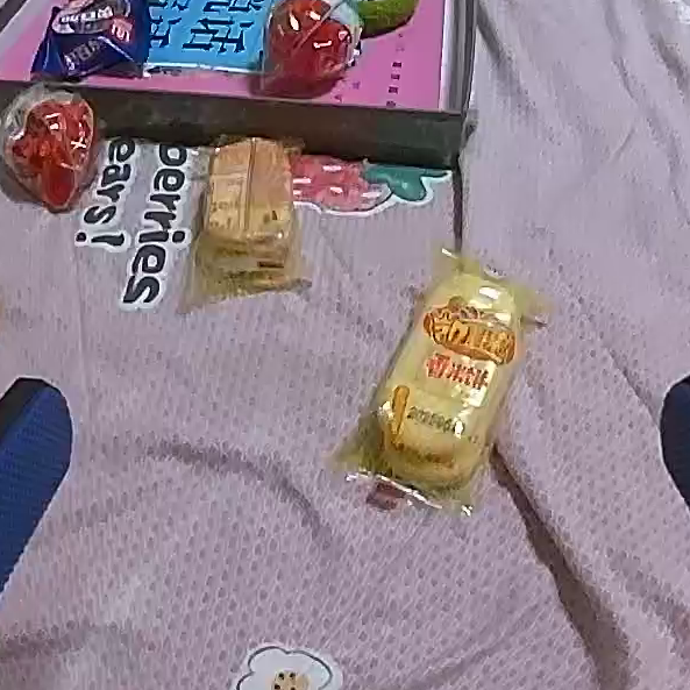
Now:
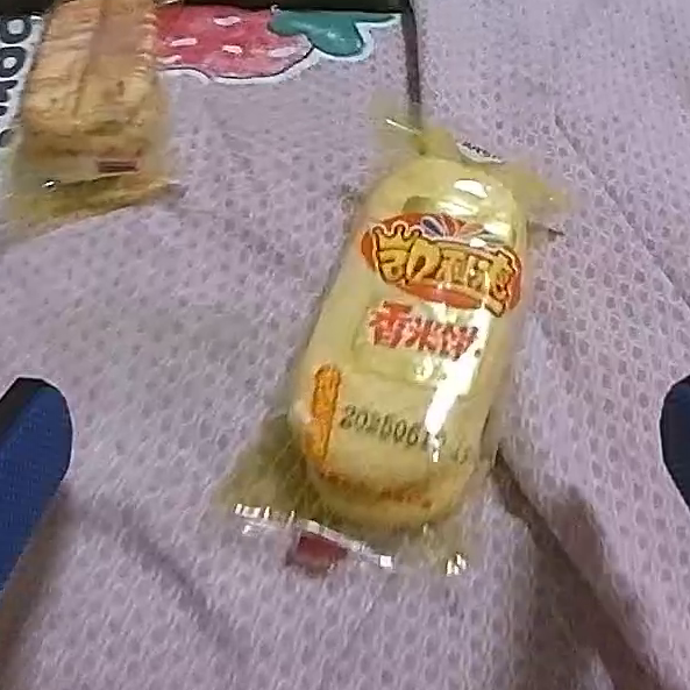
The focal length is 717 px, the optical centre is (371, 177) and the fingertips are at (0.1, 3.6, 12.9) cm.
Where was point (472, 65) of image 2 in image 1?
[497, 213]
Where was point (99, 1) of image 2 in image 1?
[248, 149]
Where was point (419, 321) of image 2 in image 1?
[454, 365]
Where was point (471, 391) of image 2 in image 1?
[482, 405]
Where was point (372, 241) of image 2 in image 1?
[429, 320]
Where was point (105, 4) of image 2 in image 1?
[252, 151]
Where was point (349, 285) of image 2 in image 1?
[414, 344]
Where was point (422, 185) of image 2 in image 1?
[460, 290]
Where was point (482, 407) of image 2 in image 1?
[487, 417]
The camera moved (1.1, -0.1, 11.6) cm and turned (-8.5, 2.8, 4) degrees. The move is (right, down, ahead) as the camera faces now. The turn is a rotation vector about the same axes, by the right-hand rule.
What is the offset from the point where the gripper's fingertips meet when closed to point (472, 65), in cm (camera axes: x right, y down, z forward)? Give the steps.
Same point in image 1: (497, 213)
Lens distortion: too large to triangulate
Estimated depth: about 22.5 cm
Right of the camera: about 3.3 cm
Down from the camera: about -3.6 cm
Offset = (right, down, depth) - fingertips = (3.3, -3.6, 22.5) - (0.1, 3.6, 12.9) = (3.2, -7.2, 9.6) cm
Between the fingers? no
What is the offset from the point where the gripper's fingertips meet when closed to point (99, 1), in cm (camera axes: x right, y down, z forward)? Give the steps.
Same point in image 1: (248, 149)
Lens distortion: too large to triangulate
Estimated depth: about 21.9 cm
Right of the camera: about -8.9 cm
Down from the camera: about -5.8 cm
Offset = (right, down, depth) - fingertips = (-8.9, -5.8, 21.9) - (0.1, 3.6, 12.9) = (-9.0, -9.4, 9.0) cm
Between the fingers? no
